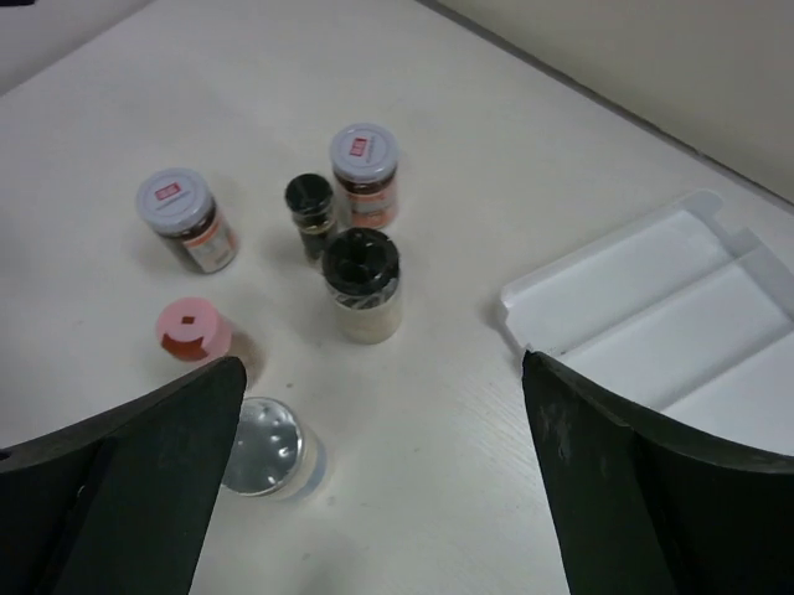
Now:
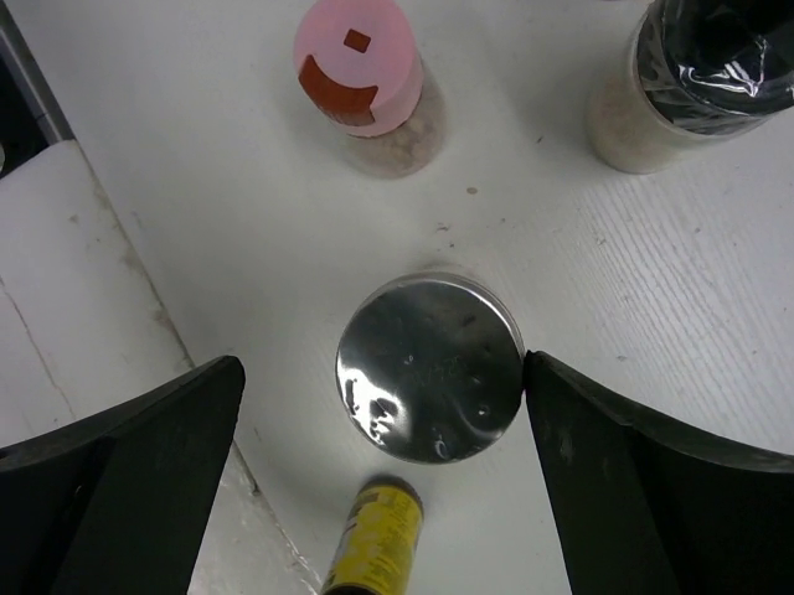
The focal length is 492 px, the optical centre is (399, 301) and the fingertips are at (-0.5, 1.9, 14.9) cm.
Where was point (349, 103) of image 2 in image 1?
[190, 348]
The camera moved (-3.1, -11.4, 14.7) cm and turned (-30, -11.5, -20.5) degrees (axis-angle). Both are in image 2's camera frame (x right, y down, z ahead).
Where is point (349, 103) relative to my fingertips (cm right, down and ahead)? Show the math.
In image 1: (190, 348)
Lens distortion: small
Without the rotation = (190, 348) rotated by (30, 11.5, 20.5) degrees = (325, 20)
Disparity in y = 20 - 103 = -83 px
Pixels from centre = 20 - 301 = -281 px
Depth = (focal length × move down - pixels from centre × move ahead) / disparity = (492 × (-11.4) - (-281) × 14.7) / (-83) = (-5608.8 - (-4130.7)) / (-83) = -1478.1 / (-83) = 17.8 cm
Right of the camera = (x - centre x) × depth / focal length = (349 - 399) × 17.8 / 492 = -1.8 cm
Down from the camera = (y - centre y) × depth / focal length = (103 - 301) × 17.8 / 492 = -7.2 cm
From the fingertips = (right, down, depth) - fingertips = (-1.8, -7.2, 17.8) - (-0.5, 1.9, 14.9) = (-1.3, -9.1, 2.9) cm
If I closed now, would that point be between the fingertips? no
